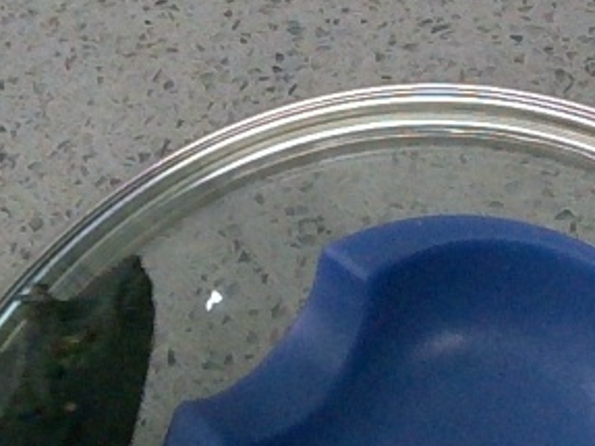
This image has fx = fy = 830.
* **lens-to-spot at pixel (x=527, y=335) distance:** 90 mm
* **camera range to the spot at pixel (x=270, y=314):** 147 mm
* **the spot at pixel (x=235, y=96) vs the spot at pixel (x=272, y=442) nearer camera:** the spot at pixel (x=272, y=442)
* **d(the spot at pixel (x=218, y=312), the spot at pixel (x=235, y=96)):** 48 mm
* **the spot at pixel (x=218, y=312) camera range:** 148 mm
